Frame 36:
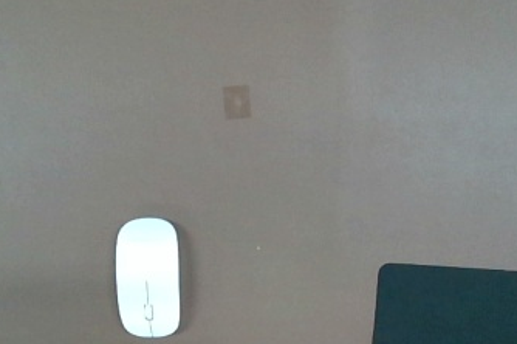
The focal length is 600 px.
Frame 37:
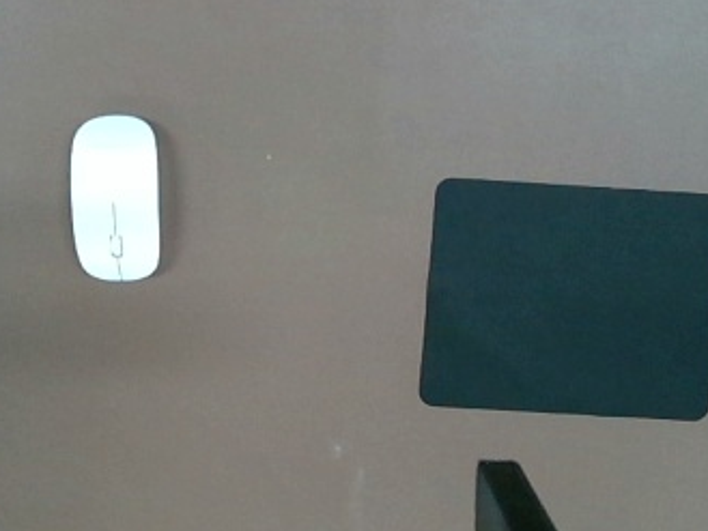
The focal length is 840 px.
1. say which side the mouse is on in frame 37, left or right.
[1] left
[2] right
[1]
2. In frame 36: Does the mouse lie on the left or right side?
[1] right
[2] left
[2]
